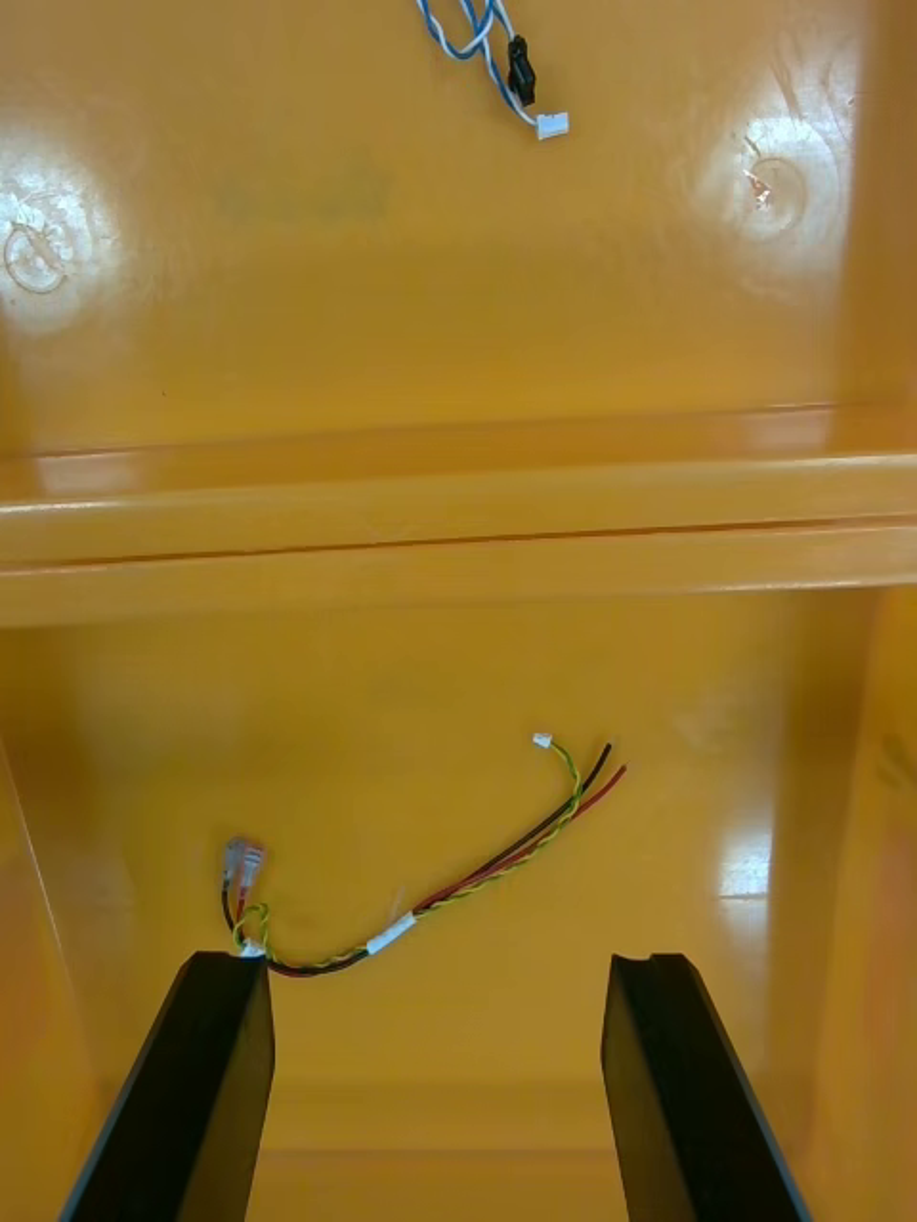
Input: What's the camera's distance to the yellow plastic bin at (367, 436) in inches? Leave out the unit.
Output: 8.9
